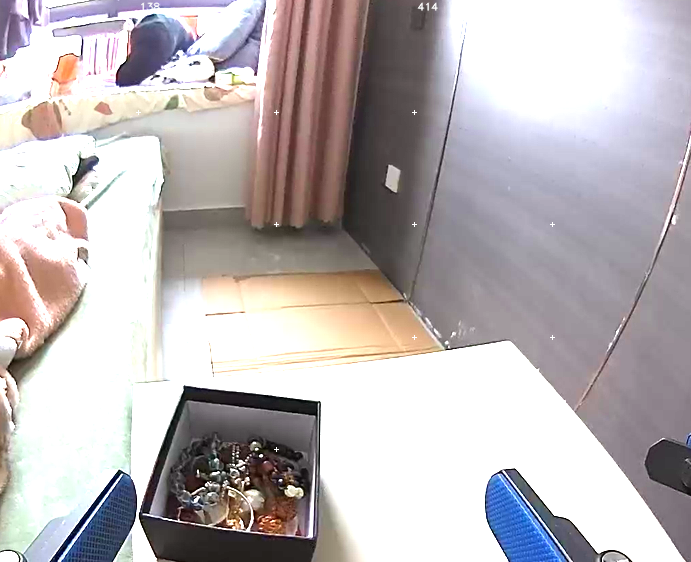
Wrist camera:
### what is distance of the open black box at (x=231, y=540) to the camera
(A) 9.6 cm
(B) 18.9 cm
(B) 18.9 cm

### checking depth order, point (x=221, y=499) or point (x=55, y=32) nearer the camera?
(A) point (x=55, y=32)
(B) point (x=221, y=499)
(B) point (x=221, y=499)

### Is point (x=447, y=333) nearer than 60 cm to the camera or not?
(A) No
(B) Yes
(A) No

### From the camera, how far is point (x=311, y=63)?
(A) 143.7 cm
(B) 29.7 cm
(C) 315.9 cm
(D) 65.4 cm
(A) 143.7 cm

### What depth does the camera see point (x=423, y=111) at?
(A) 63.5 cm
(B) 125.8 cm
(B) 125.8 cm

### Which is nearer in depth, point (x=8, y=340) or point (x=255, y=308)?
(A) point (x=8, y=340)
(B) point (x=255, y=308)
(A) point (x=8, y=340)

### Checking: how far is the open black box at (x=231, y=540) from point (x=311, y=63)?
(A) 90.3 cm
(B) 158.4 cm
(B) 158.4 cm

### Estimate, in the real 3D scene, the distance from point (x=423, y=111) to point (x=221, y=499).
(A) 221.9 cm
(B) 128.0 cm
(B) 128.0 cm

